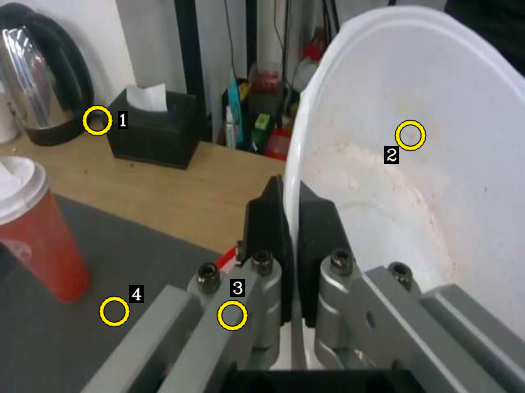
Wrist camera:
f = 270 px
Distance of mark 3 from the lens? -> 6.8 centimetres
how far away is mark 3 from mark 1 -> 90.6 centimetres
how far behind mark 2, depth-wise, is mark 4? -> 25.7 centimetres
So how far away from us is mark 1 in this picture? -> 80.1 centimetres
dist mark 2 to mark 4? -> 48.6 centimetres
